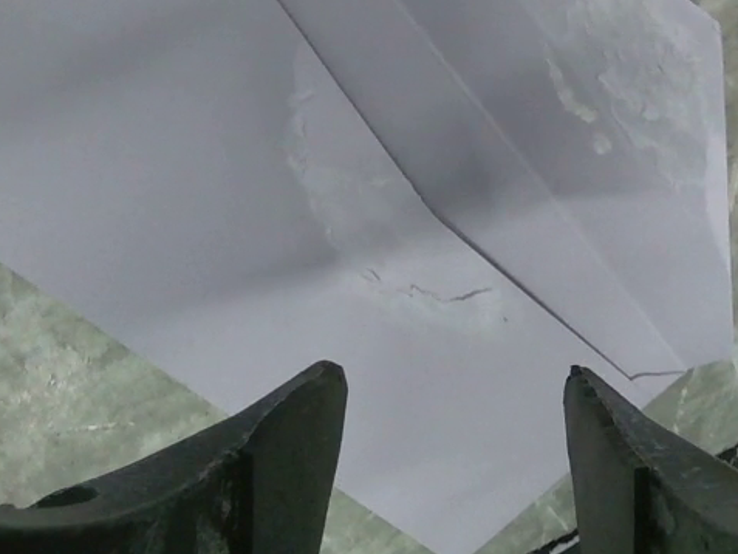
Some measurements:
Query: Is it the surface at (457, 509) or the surface at (252, 237) that's closer to the camera?
Result: surface at (252, 237)
Query: Could you tell me how far apart the envelope at (212, 218) and the surface at (619, 152) really are? I need it in cm. Number only.
Result: 10.8
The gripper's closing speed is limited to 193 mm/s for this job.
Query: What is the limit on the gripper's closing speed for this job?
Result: The gripper's closing speed is limited to 193 mm/s.
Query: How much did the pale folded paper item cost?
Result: The photo can't show what it cost, so I can't tell.
Query: What's the depth of the surface at (584, 82) in this frame? I need it in cm. Number only.
Result: 16.4
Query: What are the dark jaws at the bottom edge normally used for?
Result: Gripping and picking up objects
Query: If I'm looking through this camera, how far away is the envelope at (212, 218)? I need it in cm. Number only.
Result: 17.6
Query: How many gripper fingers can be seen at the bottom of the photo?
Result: Two
